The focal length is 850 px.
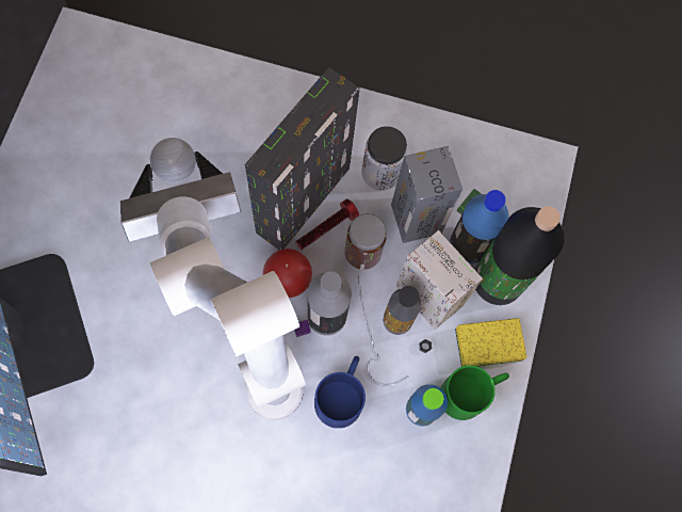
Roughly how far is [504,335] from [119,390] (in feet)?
2.06

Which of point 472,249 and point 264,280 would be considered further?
point 472,249

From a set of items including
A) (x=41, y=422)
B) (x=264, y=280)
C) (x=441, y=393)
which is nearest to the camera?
(x=264, y=280)

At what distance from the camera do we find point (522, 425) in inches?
77.60

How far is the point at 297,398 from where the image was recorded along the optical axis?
1.33 meters

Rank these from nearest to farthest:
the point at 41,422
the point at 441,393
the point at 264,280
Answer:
1. the point at 264,280
2. the point at 441,393
3. the point at 41,422

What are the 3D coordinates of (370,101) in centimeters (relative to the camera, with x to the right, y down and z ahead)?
(5.3, -27.8, 152.9)

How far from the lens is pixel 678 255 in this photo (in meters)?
2.12

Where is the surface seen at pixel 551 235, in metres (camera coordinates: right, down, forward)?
(0.290, -0.029, 1.166)

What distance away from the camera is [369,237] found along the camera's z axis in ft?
4.36

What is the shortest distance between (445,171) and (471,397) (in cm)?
37.4

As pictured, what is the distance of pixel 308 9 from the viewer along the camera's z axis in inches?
90.01

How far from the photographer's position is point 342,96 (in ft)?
3.96

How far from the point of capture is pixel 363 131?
1.51m

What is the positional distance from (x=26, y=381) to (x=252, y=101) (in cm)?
61.0

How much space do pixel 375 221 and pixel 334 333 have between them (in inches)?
7.88

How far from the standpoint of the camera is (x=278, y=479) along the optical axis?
52.06 inches

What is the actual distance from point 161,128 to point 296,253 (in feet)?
1.16

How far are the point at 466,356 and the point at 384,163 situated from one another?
33.9cm

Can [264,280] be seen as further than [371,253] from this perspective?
No

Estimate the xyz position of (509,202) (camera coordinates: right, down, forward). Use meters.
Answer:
(0.296, -0.094, 1.481)

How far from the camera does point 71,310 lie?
4.526 ft
